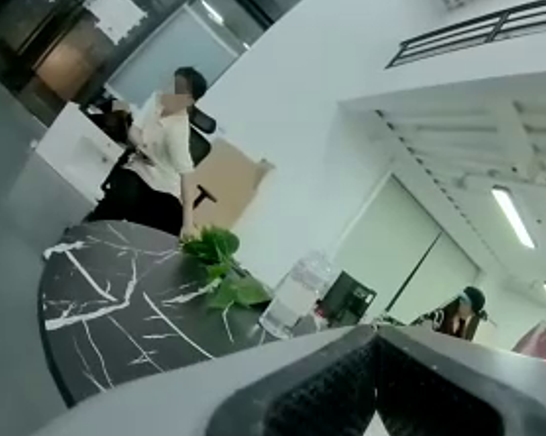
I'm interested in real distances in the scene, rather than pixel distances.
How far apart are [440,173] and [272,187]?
229.2 centimetres

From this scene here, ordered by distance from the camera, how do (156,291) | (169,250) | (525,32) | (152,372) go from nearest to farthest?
1. (152,372)
2. (156,291)
3. (169,250)
4. (525,32)

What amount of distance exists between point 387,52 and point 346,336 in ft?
13.449

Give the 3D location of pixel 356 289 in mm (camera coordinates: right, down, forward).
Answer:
(1007, 922, 3616)

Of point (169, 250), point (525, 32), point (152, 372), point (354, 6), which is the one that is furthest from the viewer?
point (354, 6)

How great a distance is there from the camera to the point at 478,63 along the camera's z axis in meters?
1.576

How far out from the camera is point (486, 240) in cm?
417.6

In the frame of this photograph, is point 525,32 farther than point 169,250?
Yes

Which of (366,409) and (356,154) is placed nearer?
(366,409)

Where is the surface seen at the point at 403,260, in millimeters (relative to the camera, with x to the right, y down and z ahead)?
(1988, 703, 4318)

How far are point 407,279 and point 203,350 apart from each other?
183.34 inches

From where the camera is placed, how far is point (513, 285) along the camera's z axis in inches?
178.37

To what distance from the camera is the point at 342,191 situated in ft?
11.913

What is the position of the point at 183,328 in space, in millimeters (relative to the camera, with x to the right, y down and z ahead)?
(-135, 161, 447)

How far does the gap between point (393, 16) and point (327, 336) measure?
14.208ft

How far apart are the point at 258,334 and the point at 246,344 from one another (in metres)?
0.071

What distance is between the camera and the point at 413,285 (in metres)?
4.473

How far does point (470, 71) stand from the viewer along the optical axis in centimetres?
160.7

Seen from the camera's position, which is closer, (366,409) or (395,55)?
(366,409)

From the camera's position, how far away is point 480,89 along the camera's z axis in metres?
1.547

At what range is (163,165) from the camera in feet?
5.657

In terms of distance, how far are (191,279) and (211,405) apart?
0.591m

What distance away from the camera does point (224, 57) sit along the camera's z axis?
3.207 m
